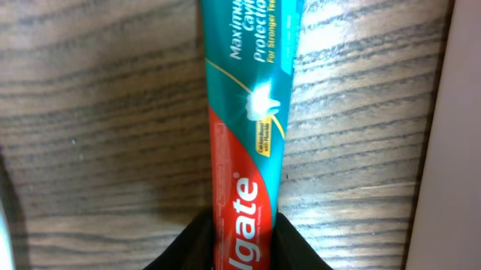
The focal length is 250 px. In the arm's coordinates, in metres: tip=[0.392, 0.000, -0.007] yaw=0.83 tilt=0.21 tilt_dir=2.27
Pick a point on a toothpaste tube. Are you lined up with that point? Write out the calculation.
Toothpaste tube: at (251, 26)
Going straight down, the gripper lands at: (238, 222)
Error right in the picture ≈ 0.002 m
Error up in the picture ≈ 0.069 m
Picture right, in the arm's axes = (cos(yaw), sin(yaw)) = (cos(0.83), sin(0.83)) = (0.675, 0.738)
Picture up, in the arm's axes = (-sin(yaw), cos(yaw)) = (-0.738, 0.675)
Move = error right * picture right + error up * picture up = 0.002 * (0.675, 0.738) + 0.069 * (-0.738, 0.675) = (-0.050, 0.048) m
Goal = tip + move = (0.392, 0.000) + (-0.050, 0.048) = (0.342, 0.048) m
Length of the move = sqrt((-0.050)^2 + 0.048^2) = 0.069 m
Lined up (within 0.02 m)? 0.069 >= 0.02, so no
